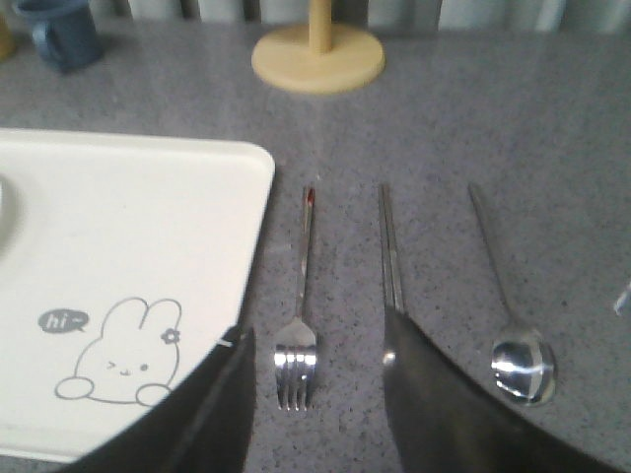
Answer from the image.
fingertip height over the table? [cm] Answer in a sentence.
The tips are 16.2 centimetres up.

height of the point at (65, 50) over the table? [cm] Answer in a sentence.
It's 1.9 centimetres up.

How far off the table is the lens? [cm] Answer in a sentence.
The camera is at 26.9 centimetres.

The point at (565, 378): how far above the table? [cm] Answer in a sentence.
It's 0.0 centimetres up.

